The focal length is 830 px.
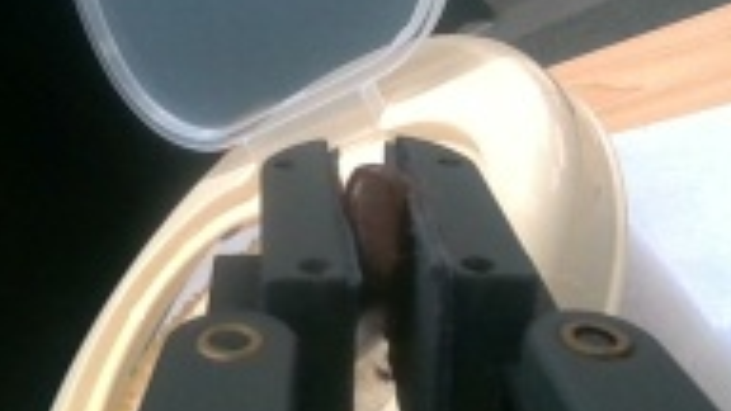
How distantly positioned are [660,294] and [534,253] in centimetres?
6.4

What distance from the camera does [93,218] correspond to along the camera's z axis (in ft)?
4.340

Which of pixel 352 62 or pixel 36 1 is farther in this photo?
pixel 36 1

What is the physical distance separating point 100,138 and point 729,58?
112.5cm

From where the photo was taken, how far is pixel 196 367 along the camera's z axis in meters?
0.069

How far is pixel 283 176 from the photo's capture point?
4.27 inches

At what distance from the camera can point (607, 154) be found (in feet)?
0.625

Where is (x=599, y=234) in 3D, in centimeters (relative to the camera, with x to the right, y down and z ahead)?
(4.7, 0.6, 17.4)

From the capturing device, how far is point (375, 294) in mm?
98

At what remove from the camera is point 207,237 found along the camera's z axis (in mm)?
288

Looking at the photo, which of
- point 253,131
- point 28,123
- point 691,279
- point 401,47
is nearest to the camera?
point 401,47

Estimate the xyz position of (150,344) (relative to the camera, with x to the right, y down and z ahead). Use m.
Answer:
(-0.075, 0.048, 0.284)

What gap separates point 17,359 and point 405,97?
1143mm

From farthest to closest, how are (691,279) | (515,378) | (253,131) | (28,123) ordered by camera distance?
(28,123) → (691,279) → (253,131) → (515,378)

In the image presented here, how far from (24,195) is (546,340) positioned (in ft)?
4.250

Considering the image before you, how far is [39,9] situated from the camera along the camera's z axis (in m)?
1.308

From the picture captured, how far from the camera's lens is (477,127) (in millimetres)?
202

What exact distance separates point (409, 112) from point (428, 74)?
0.042 ft

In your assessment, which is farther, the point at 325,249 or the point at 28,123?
the point at 28,123

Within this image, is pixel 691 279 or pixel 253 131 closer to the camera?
pixel 253 131

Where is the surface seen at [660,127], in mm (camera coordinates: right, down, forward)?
(135, -37, 396)

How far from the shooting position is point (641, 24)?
5.296 ft

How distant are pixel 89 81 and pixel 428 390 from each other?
1374mm
